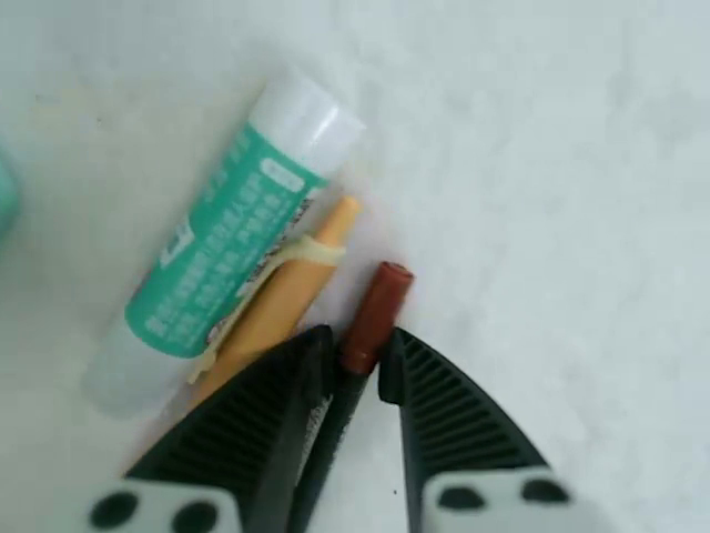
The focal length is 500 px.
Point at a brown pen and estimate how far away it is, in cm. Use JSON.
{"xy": [372, 311], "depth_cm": 12.7}
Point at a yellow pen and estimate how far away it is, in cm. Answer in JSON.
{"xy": [288, 300], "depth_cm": 11.6}
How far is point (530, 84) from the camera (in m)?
0.110
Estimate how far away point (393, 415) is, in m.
0.145
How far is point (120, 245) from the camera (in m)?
0.123
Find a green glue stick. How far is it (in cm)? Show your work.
Pixel: (233, 244)
Endpoints: (178, 226), (255, 275)
Apparent size = √((255 − 178)² + (275 − 226)²) = 91 px
Physical size ≈ 1.8 cm
Distance = focal length × physical size ÷ apparent size = 500 × 1.8 ÷ 91 = 9.9 cm
